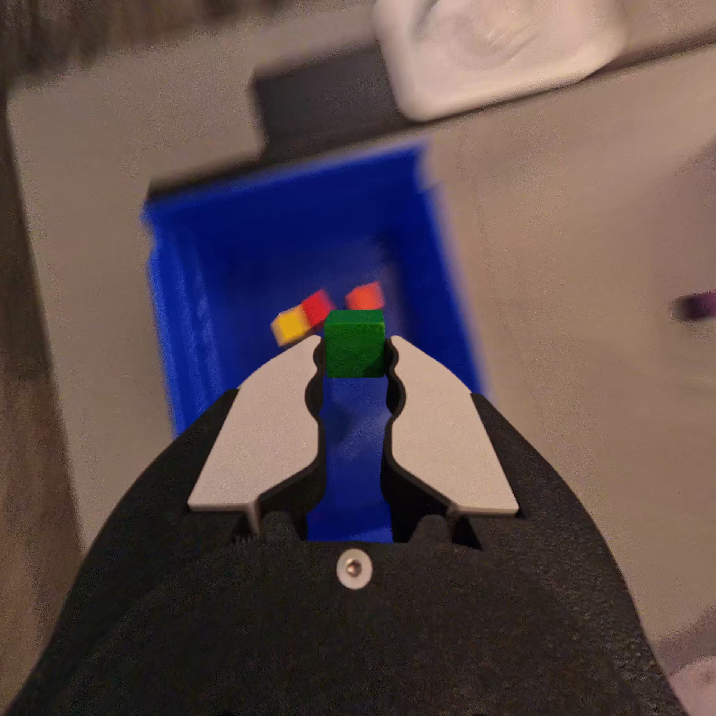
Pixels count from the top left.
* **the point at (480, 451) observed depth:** 75 millimeters
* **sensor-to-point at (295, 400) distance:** 90 millimeters
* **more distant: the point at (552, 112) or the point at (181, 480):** the point at (552, 112)
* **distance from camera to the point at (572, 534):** 59 millimeters
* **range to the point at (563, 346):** 306 millimeters
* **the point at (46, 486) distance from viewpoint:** 1000 millimeters
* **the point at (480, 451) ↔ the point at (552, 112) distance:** 425 millimeters
